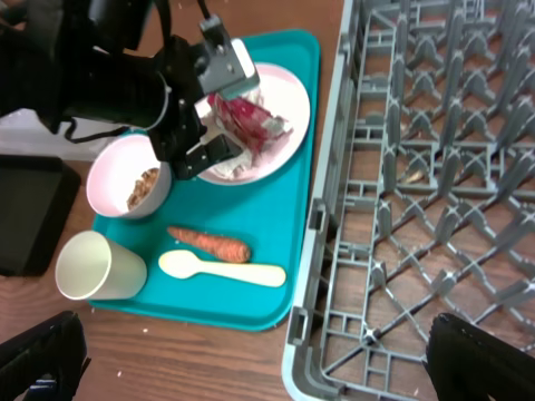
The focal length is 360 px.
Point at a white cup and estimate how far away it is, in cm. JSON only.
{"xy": [100, 271], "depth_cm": 42.7}
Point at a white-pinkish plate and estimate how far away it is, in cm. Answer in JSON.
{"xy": [287, 101], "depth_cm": 48.3}
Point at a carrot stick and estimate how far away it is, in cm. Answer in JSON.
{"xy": [227, 248], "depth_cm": 41.5}
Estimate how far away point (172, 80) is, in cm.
33.9
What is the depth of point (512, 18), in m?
0.396
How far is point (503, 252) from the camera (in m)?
0.337
